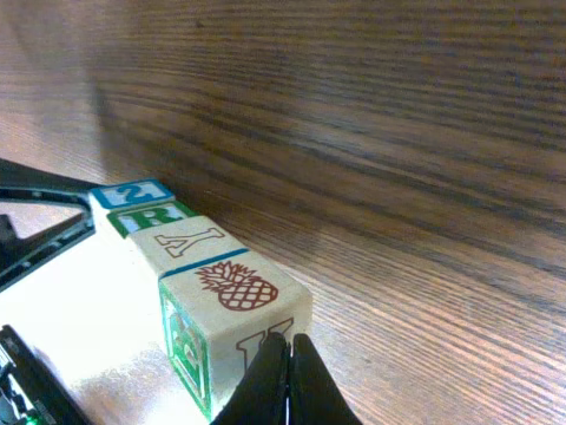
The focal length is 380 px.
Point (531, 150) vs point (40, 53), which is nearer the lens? point (531, 150)
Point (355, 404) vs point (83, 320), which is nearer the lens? point (355, 404)
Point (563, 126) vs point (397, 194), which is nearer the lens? point (563, 126)
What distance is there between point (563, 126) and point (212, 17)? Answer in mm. 113 millimeters
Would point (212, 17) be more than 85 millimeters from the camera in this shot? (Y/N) Y
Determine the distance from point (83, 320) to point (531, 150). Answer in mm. 336 millimeters
